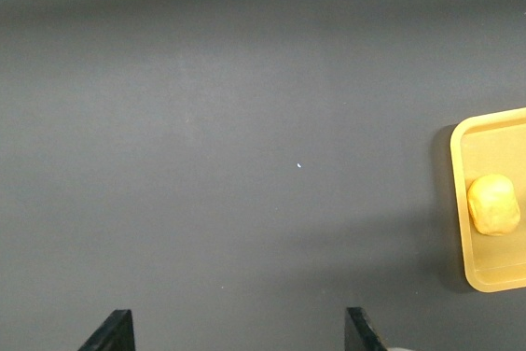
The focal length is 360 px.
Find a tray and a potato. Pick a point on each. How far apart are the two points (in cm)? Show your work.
Tray: pixel (514, 144), depth ≈ 54.0 cm
Potato: pixel (493, 204), depth ≈ 50.0 cm
Difference in the image plane ≈ 10.7 cm
Depth difference = 54.0 - 50.0 = 4.0 cm
Total distance = √(difference in the image plane² + depth difference²) = √(10.7² + 4.0²) = 11.4 cm
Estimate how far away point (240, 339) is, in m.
0.579
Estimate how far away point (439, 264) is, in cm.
56.3
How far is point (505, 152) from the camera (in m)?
0.541
